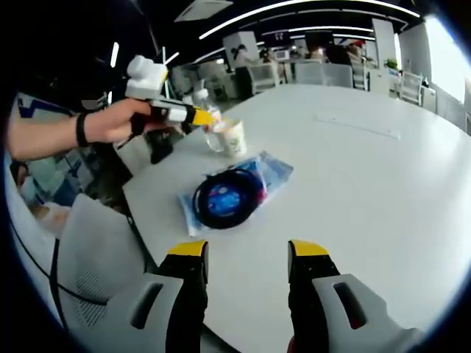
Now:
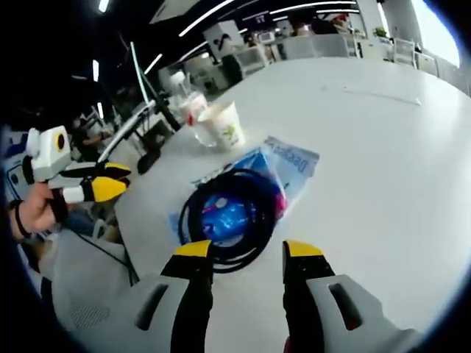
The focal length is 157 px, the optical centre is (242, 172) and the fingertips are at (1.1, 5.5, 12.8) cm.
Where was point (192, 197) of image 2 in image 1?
[202, 184]
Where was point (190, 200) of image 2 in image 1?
[201, 186]
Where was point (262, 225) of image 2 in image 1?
[248, 207]
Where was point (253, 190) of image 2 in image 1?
[247, 184]
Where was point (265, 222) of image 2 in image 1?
[250, 205]
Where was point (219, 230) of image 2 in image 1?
[219, 207]
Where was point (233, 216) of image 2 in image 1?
[230, 199]
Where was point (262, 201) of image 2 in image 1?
[250, 192]
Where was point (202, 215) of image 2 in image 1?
[209, 196]
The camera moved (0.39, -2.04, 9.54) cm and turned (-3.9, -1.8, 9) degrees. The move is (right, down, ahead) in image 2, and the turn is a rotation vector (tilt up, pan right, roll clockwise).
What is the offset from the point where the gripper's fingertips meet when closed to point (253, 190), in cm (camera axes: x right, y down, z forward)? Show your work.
Match in image 1: (247, 184)
Lens distortion: too large to triangulate
Estimated depth ≈ 17.9 cm
Right of the camera = (x - centre x) × depth / focal length = (253 - 242) × 17.9 / 157 = 1.3 cm
Down from the camera = (y - centre y) × depth / focal length = (190 - 172) × 17.9 / 157 = 2.1 cm
Offset = (right, down, depth) - fingertips = (1.3, 2.1, 17.9) - (1.1, 5.5, 12.8) = (0.2, -3.4, 5.1) cm
Would closing now pinch that exact spot? no
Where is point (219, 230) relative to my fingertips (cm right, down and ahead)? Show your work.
Match in image 1: (219, 207)
Lens distortion: too large to triangulate
Estimated depth ≈ 17.0 cm
Right of the camera ≈ -2.7 cm
Down from the camera ≈ 6.7 cm
Offset = (right, down, depth) - fingertips = (-2.7, 6.7, 17.0) - (1.1, 5.5, 12.8) = (-3.8, 1.2, 4.2) cm
Would closing now pinch that exact spot? no
